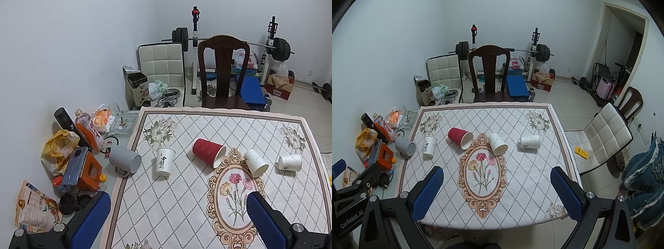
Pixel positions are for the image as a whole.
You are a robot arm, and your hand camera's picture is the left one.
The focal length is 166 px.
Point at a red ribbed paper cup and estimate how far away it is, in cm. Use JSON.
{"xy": [208, 152], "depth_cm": 57.8}
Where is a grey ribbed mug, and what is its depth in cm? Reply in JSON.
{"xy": [124, 159], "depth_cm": 58.0}
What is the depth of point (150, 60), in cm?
135.8
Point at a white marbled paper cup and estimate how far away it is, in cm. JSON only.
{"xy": [255, 162], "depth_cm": 54.4}
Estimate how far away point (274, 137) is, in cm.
68.1
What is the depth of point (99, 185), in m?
0.605
